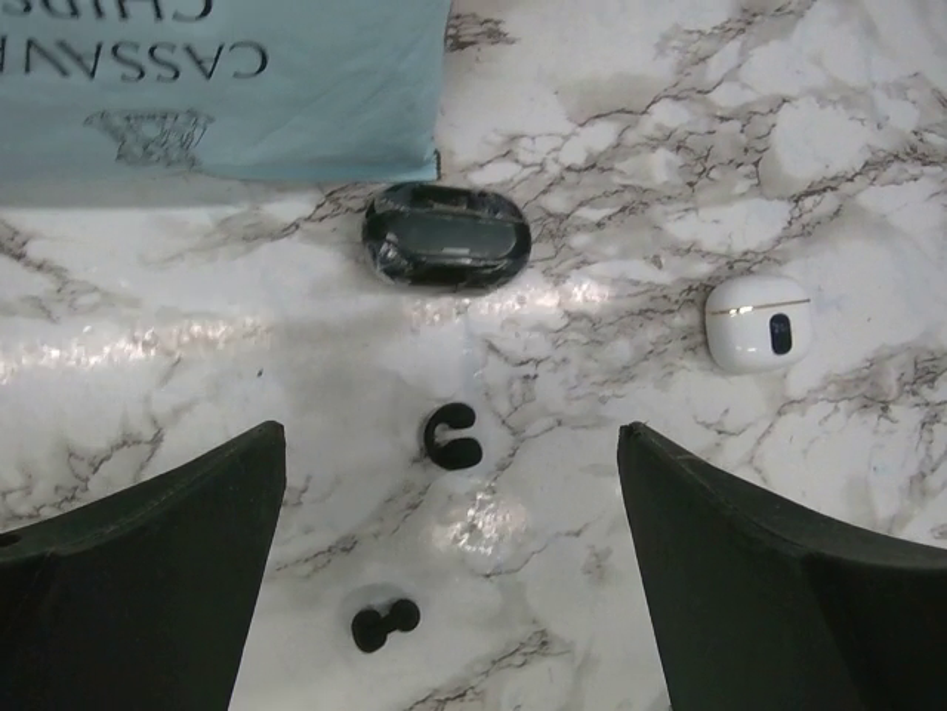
From this photo, how wide is the black oval charging case? (Unit: m) 0.036
From the image, estimate how long the black oval charging case really is. (Unit: m) 0.065
When you look at this picture and think about how far things are from the camera, which would you say is nearer, the black oval charging case or the light blue chip bag? light blue chip bag
